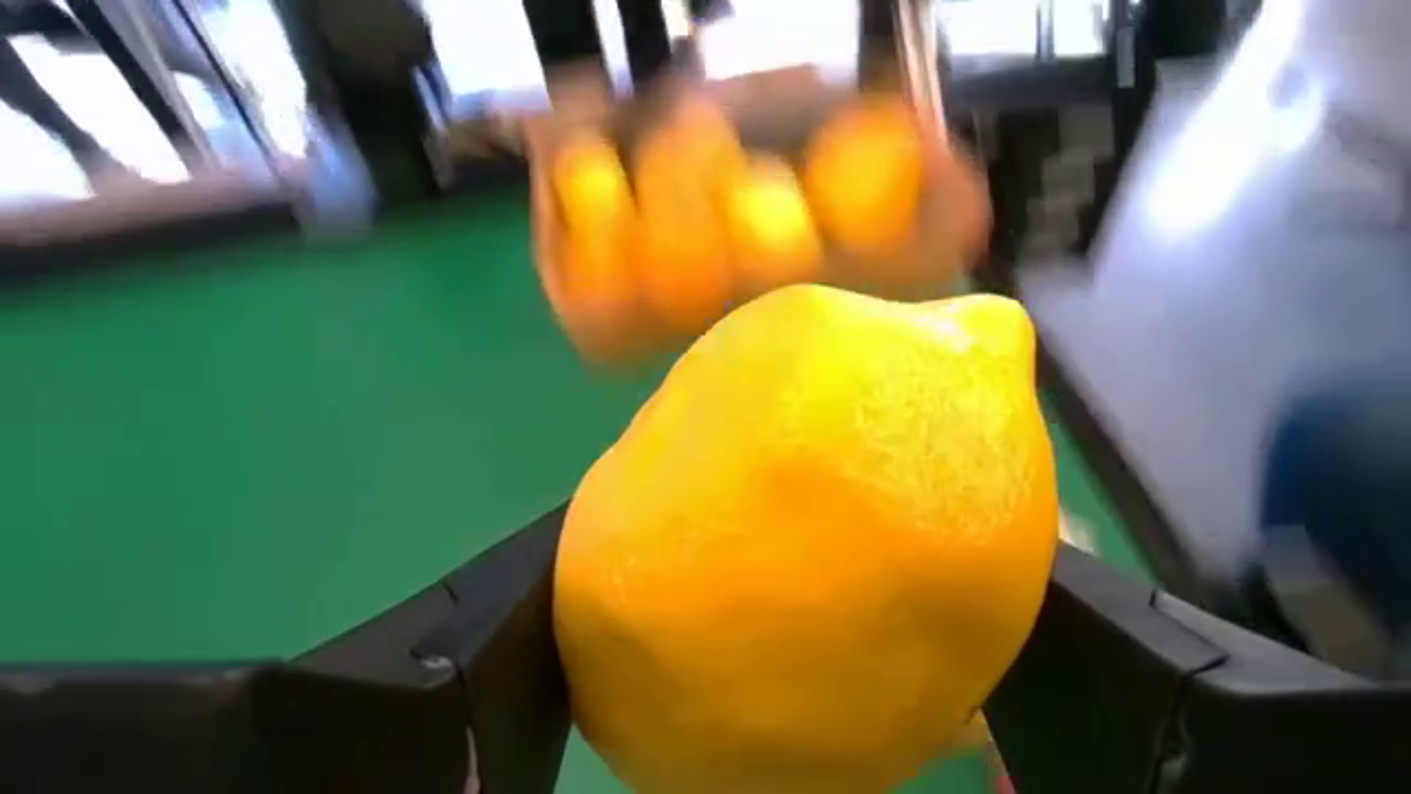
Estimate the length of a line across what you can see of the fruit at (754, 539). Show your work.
True size: about 5.0 cm
Edge pixels: (563, 539), (1054, 539)
Apparent size = 1054 - 563 = 491 px
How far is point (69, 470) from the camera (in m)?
0.412
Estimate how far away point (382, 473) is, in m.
0.391
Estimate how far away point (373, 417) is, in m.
0.417
